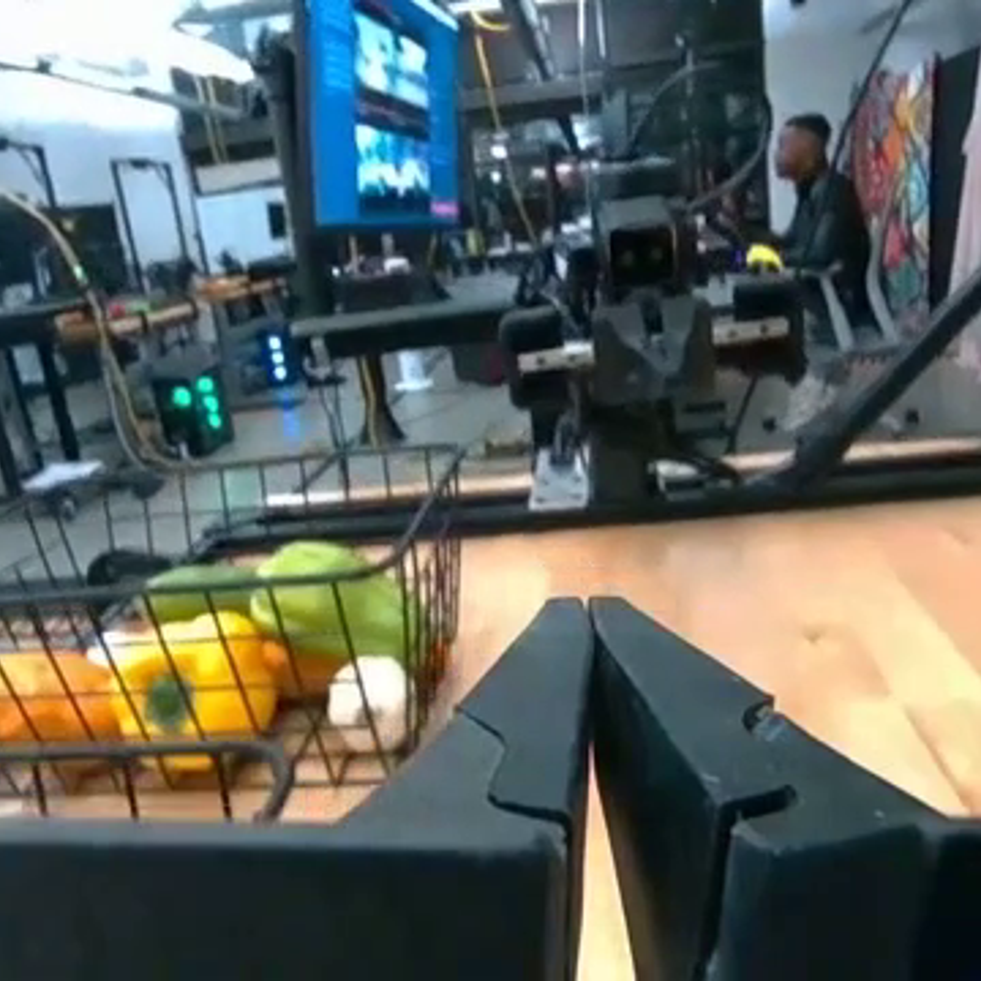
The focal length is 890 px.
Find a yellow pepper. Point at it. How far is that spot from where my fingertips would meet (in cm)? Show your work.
Where the fingertips would meet: pixel (590, 653), depth ≈ 11.0 cm
Yellow pepper: pixel (194, 685), depth ≈ 43.9 cm
Ahead = object depth − fingertip depth = 43.9 − 11.0 = 32.9 cm
Right of the fingertips ≈ -16.6 cm
Down from the fingertips ≈ 7.4 cm
Straight-line distance = √(ahead² + right² + down²) = √(32.9² + (-16.6)² + 7.4²) = 37.6 cm
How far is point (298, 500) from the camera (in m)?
0.881
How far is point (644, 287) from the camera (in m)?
0.565
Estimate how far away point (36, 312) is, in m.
4.360
